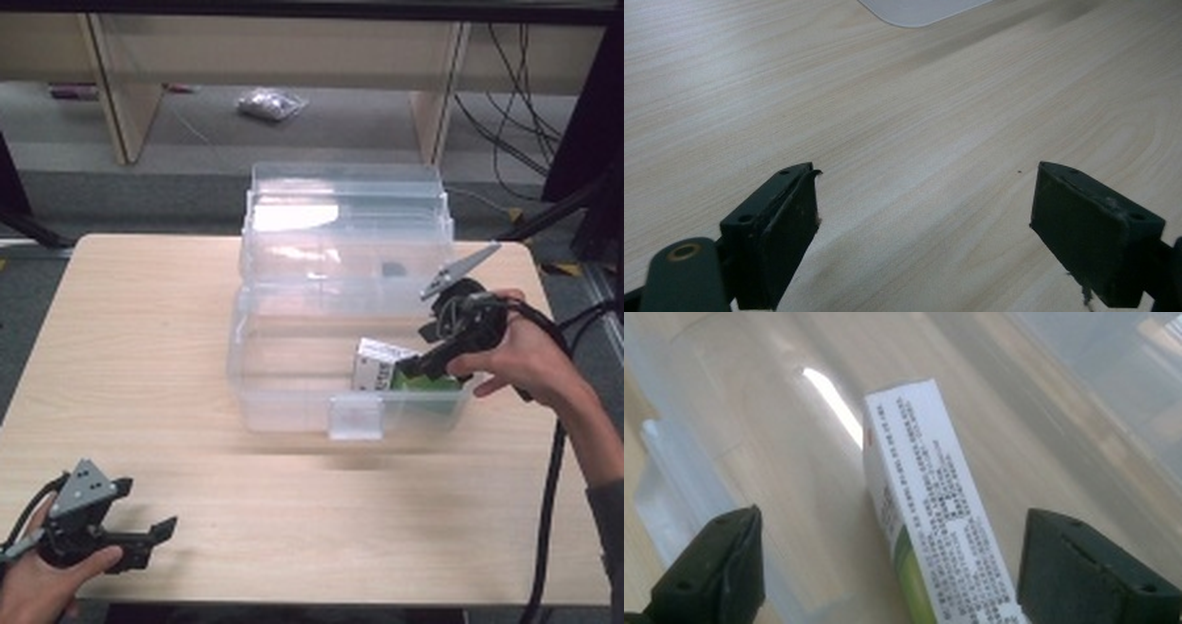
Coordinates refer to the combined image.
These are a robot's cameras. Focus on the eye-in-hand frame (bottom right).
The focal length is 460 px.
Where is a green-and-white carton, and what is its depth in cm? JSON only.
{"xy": [946, 561], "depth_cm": 14.8}
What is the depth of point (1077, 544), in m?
0.082
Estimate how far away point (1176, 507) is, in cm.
25.0
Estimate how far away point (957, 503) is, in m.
0.154
